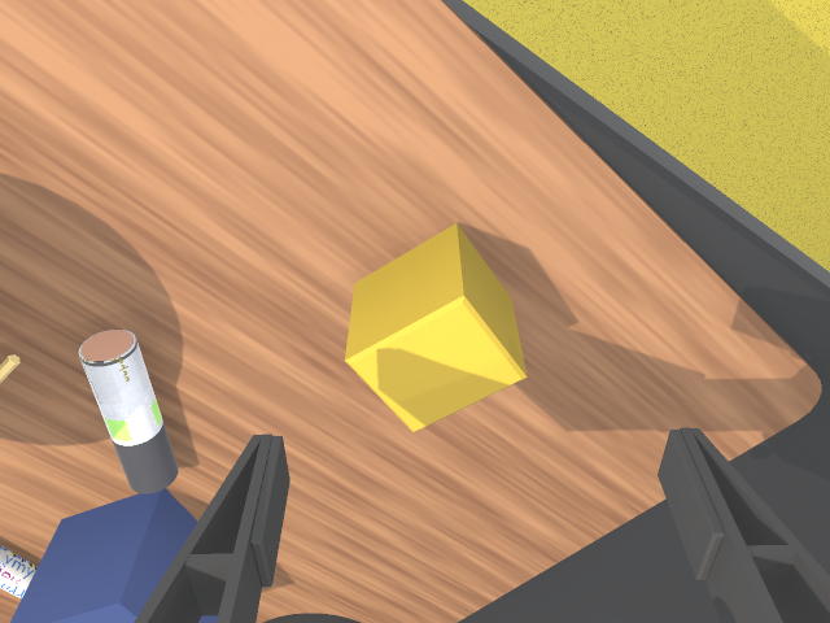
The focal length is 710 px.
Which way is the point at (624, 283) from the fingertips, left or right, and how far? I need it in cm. For the point at (624, 283): 4.4cm to the right.
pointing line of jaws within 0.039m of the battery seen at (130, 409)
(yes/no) no
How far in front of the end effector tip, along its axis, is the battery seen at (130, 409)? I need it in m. Estimated 0.053m.
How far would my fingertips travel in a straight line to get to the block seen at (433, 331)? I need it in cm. Close to 3.4cm.
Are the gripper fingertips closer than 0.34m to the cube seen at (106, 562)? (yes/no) yes
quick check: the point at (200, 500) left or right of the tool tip Pretty sure it's left.
